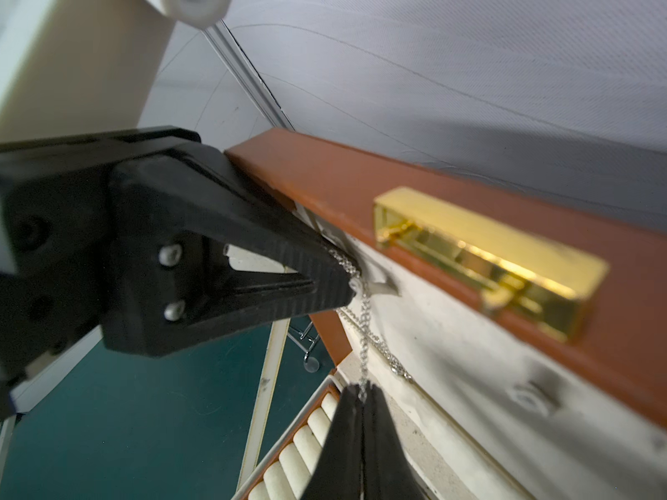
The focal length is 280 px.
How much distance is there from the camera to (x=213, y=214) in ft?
0.261

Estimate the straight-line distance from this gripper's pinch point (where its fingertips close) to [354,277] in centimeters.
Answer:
4.0

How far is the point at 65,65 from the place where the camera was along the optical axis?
0.077 metres

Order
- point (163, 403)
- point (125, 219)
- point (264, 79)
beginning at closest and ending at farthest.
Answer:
point (125, 219) → point (163, 403) → point (264, 79)

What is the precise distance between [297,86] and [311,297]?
49.2cm

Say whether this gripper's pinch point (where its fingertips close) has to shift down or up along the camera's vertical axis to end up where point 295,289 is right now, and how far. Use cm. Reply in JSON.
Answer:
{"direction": "up", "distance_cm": 3.6}

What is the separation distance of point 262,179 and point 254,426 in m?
0.174

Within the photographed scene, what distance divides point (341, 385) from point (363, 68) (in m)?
0.335

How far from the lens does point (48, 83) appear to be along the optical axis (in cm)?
7.6

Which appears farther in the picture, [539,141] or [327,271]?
[539,141]

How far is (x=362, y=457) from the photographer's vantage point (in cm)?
6.9

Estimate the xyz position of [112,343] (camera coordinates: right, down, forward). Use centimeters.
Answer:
(-6.5, 2.6, 8.9)

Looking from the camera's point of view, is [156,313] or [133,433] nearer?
[156,313]

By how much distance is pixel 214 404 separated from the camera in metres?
0.348

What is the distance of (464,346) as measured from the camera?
0.274ft

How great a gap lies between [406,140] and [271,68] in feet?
0.980

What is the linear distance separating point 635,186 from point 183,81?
676mm

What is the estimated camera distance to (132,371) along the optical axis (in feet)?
1.522

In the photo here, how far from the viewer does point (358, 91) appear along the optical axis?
15.06 inches

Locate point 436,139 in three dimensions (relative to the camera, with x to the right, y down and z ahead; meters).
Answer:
(0.133, -0.132, 0.346)

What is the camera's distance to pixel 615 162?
225 millimetres

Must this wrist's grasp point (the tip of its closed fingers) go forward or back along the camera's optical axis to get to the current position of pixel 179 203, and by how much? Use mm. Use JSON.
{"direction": "back", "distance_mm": 20}

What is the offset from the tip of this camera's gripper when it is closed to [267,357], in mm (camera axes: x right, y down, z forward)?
(-49, 15, 88)

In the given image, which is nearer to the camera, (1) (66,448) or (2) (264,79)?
(1) (66,448)

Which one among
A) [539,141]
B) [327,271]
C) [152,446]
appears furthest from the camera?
[152,446]

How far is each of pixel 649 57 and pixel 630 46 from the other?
0.54 inches

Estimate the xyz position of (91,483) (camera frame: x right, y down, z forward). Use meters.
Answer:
(-0.292, 0.265, 0.373)
